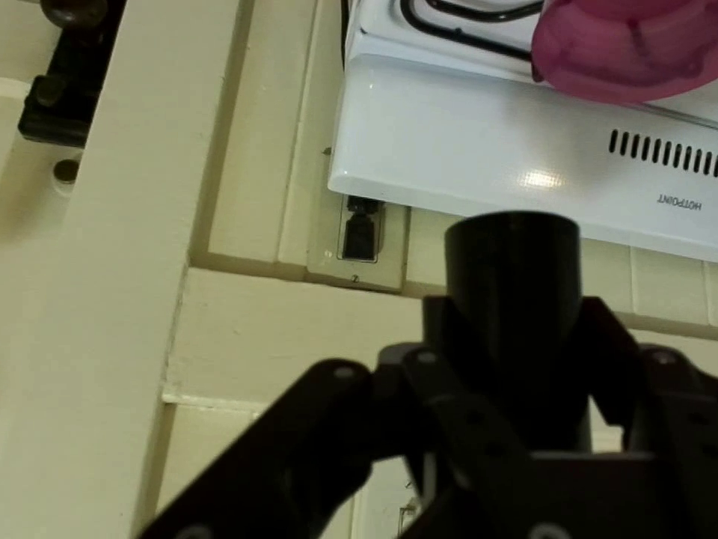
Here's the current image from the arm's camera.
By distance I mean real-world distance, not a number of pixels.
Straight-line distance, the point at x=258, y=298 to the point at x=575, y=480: 35.7 centimetres.
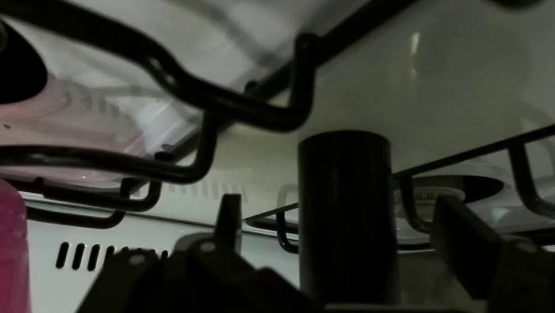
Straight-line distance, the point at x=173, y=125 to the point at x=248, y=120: 10.9 centimetres.
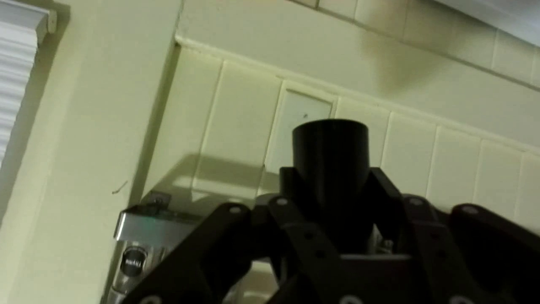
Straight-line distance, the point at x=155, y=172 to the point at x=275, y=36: 22.8 centimetres.
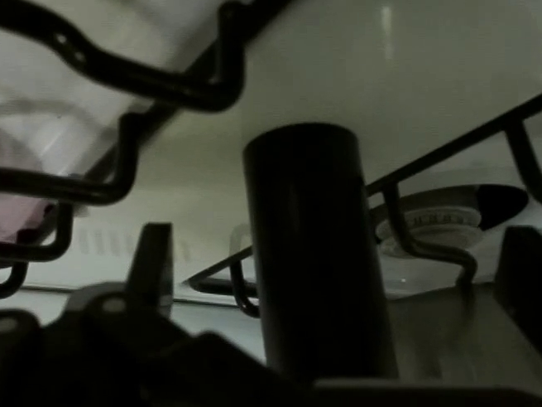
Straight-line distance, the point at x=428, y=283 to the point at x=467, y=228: 5.2 centimetres.
